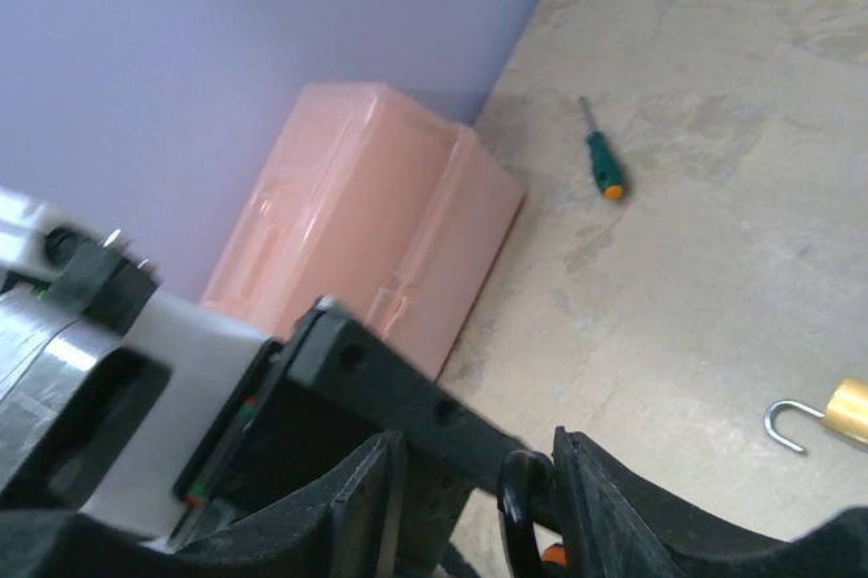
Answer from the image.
Q: how far are the fingertips from the brass padlock at (860, 403) in cm? A rough figure will do.
Answer:
31 centimeters
Give the lateral move that would center the gripper on the green screwdriver at (606, 167). [cm] A rough figure will do.
Answer:
12 centimeters right
Along the gripper's axis, how far is the green screwdriver at (606, 167) ahead of the jaws in cm? A rough figure will do.
Answer:
40 centimeters
